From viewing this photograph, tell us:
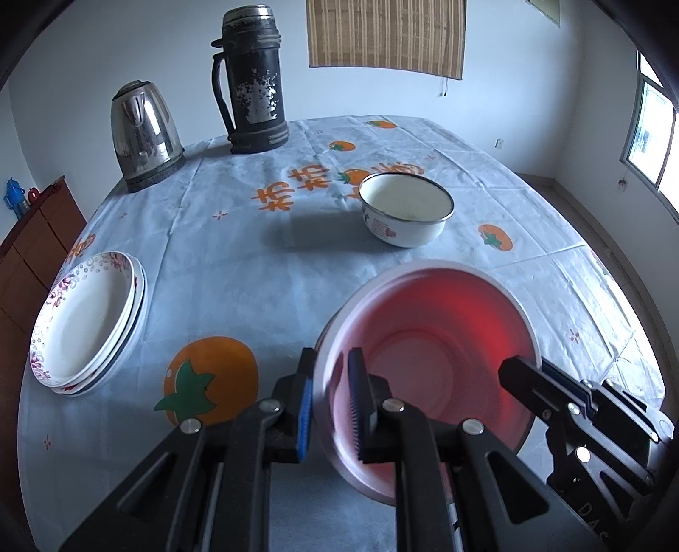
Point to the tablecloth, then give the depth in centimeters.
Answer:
(238, 263), 26.4 centimeters

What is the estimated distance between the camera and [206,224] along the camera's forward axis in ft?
1.03

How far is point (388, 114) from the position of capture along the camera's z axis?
155.9 centimetres

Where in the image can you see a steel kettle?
(144, 136)

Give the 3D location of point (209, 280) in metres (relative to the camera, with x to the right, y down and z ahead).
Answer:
(-0.129, -0.011, 0.251)

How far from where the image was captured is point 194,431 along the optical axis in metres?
0.06

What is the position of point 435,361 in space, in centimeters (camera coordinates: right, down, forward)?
(6.5, 4.5, 14.9)

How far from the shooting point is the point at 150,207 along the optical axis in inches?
14.26

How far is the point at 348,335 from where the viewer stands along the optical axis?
114mm

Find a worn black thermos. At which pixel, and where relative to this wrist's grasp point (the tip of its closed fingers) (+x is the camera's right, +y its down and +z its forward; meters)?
[252,80], offset (-0.148, -0.425, 0.219)

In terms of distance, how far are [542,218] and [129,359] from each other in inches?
24.19

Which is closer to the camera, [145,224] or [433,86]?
[145,224]

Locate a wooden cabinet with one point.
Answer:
[33,237]

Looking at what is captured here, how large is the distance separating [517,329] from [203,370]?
0.736ft

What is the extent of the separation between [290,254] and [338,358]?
181mm

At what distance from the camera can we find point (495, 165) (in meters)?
0.45

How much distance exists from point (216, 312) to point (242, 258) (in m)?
0.07

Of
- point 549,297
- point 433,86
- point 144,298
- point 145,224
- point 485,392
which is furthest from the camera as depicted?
point 433,86

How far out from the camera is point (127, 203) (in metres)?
0.39

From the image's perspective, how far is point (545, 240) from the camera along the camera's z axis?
293mm

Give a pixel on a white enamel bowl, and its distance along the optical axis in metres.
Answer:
(405,208), 0.310 metres

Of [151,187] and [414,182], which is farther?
[151,187]
